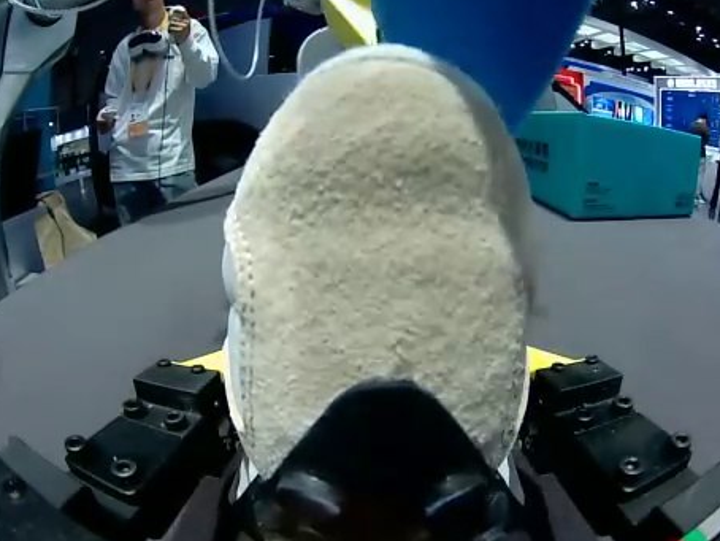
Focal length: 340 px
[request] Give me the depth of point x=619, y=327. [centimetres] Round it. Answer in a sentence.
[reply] The camera is 17 cm from point x=619, y=327.
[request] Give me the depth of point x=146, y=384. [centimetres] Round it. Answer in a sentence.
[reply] The camera is 7 cm from point x=146, y=384.
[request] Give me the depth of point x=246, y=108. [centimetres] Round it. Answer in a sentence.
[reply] The camera is 233 cm from point x=246, y=108.
